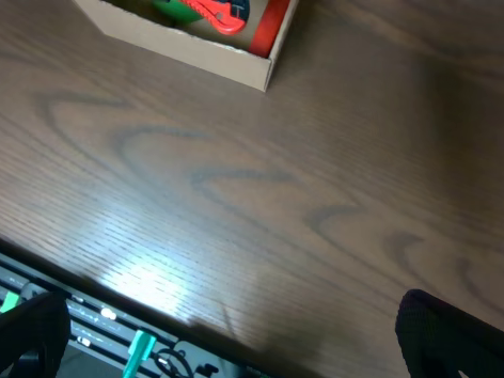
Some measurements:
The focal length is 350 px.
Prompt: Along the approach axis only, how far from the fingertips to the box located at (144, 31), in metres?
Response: ~0.279 metres.

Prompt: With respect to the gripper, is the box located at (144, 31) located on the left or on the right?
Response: Left.

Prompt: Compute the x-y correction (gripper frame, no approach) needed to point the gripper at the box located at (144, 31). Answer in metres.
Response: Left 0.082 metres and up 0.073 metres.

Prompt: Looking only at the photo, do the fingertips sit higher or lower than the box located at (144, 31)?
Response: Lower.

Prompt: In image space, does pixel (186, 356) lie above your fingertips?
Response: No.

